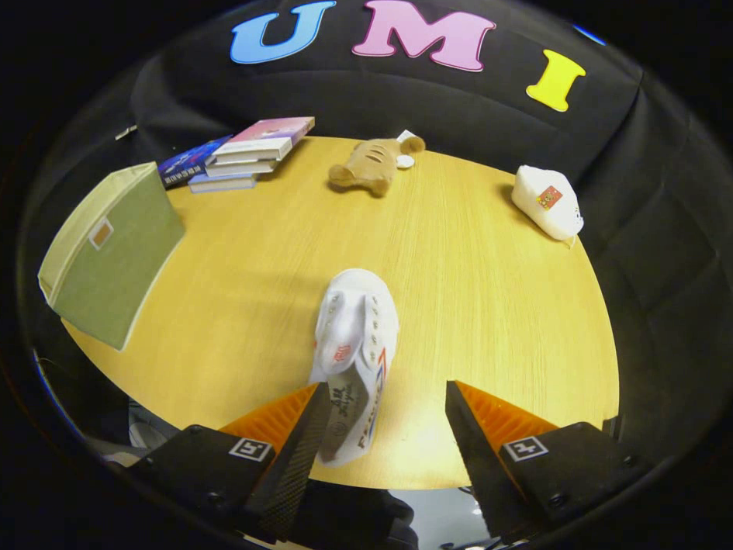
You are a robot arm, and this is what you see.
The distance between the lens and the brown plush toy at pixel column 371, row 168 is 16.8 inches.
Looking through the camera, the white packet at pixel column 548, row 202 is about 14.0 inches away.
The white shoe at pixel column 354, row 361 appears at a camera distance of 8.0 inches.
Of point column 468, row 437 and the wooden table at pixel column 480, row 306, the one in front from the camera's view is point column 468, row 437.
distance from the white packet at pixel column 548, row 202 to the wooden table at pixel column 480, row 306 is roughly 10.6 inches
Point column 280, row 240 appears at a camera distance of 14.9 inches.
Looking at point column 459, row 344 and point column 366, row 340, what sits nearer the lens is point column 366, row 340.
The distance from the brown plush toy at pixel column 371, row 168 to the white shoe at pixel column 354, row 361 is 14.8 inches.
